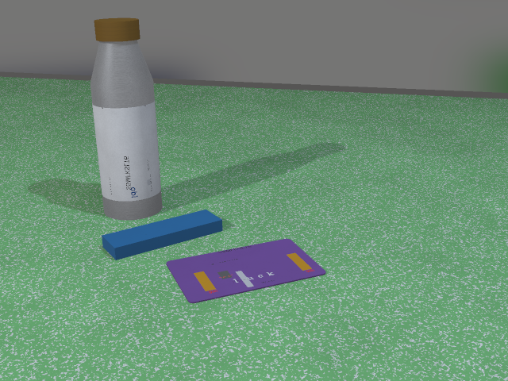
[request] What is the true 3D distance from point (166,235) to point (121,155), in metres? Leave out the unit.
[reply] 0.070
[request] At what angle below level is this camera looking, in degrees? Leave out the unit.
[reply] 21
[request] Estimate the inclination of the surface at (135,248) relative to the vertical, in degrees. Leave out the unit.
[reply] 0
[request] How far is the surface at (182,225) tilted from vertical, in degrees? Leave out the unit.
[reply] 89
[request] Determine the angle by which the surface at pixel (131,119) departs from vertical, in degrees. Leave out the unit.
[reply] 0
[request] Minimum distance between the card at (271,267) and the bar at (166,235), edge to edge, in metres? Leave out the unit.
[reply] 0.021
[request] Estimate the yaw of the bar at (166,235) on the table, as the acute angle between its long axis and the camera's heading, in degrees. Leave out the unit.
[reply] 57
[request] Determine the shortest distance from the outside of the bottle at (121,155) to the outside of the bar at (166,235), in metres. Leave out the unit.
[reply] 0.029
